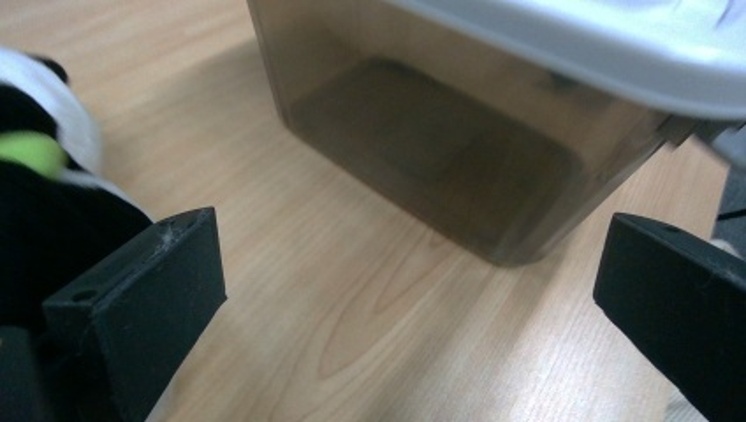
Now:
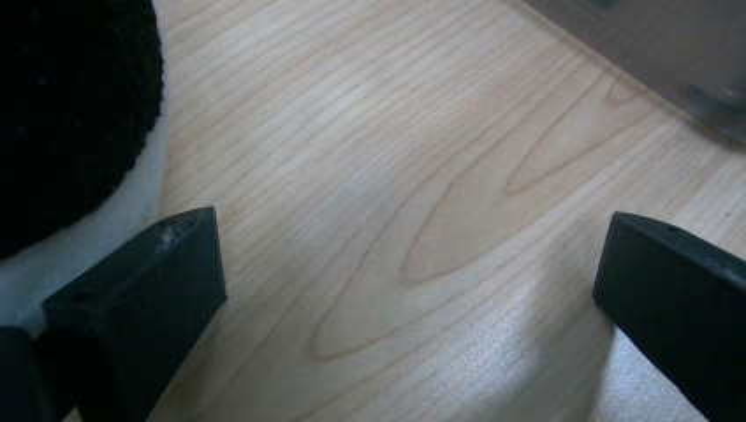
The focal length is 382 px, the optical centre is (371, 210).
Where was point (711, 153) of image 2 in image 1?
[487, 270]
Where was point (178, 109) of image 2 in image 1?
hidden
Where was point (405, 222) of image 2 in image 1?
[318, 340]
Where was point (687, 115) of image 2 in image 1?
[473, 247]
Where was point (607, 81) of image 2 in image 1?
[430, 232]
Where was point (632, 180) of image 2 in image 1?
[446, 292]
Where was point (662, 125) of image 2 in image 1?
[461, 256]
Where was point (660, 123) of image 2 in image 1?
[460, 255]
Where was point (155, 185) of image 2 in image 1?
hidden
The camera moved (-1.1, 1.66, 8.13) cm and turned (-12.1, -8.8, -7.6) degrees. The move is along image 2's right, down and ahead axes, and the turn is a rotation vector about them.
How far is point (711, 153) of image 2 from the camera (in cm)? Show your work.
In image 1: (487, 270)
Lens distortion: small
Corrected for the turn = (487, 270) rotated by (12.1, 8.8, 7.6) degrees = (548, 210)
Shift in x = 548 - 711 = -163 px
Pixels from centre = 548 - 371 = 177 px
Depth = (focal length × move right - pixels from centre × move ahead) / shift = (382 × (-1.1) - 177 × 8.13) / (-163) = (-420.2 - 1439.01) / (-163) = -1859.21 / (-163) = 11.4 cm
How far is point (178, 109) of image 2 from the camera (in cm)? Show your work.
In image 1: hidden, so can't triangulate
Depth ≈ 11.8 cm
